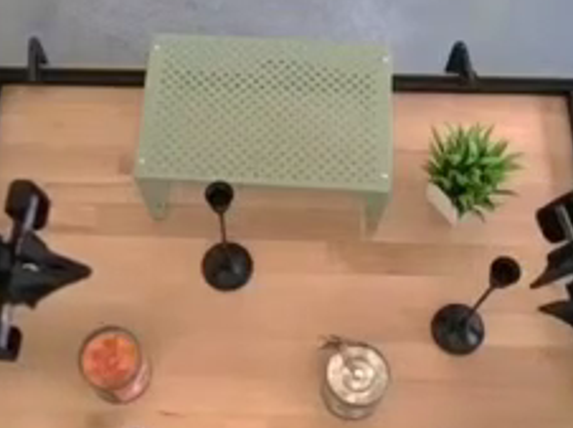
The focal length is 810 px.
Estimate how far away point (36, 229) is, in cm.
90.0
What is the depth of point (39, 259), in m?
0.840
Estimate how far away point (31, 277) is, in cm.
83.0
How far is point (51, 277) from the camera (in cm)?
83.2
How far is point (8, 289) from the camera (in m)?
0.815
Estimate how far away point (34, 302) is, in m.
0.858
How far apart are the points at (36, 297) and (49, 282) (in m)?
0.033
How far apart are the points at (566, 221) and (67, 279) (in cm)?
51.9
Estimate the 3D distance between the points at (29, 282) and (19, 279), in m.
0.011
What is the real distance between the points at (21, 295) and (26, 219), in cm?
8.9
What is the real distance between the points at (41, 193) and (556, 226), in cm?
55.6
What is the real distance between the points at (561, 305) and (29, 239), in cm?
53.5
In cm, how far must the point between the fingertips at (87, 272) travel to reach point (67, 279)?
2.2
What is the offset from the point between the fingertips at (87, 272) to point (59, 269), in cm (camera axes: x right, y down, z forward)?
-2.8, -0.3, -0.5
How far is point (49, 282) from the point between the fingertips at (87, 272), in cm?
4.2
